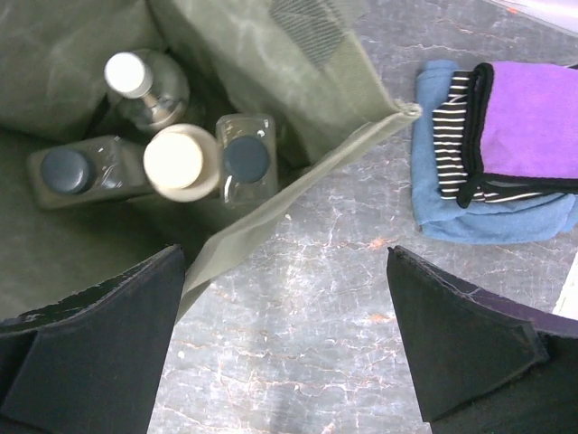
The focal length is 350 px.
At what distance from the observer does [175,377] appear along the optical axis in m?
0.456

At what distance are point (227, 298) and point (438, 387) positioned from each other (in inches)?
14.78

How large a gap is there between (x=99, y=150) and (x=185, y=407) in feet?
1.165

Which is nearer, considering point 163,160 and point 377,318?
point 163,160

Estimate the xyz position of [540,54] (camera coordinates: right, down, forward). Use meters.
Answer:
(0.325, -0.211, 0.450)

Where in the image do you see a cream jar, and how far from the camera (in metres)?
[179, 161], 0.284 metres

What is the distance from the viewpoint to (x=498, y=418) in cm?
7.6

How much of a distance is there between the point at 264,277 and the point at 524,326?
396mm

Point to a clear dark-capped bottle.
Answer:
(246, 163)

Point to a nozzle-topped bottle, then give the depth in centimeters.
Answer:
(135,81), 26.9 centimeters

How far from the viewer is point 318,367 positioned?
46.7 centimetres

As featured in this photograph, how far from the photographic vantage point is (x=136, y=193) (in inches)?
12.12

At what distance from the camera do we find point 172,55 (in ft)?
1.283

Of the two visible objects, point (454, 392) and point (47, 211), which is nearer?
point (454, 392)

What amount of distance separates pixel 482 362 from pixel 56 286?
259 mm

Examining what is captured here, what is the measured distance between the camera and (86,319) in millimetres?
78

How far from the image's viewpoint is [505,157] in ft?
1.337

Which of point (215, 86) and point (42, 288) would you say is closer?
point (42, 288)

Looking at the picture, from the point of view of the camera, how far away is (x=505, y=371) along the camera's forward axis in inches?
2.76

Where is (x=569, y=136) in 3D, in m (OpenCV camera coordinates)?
(0.322, -0.094, 0.400)
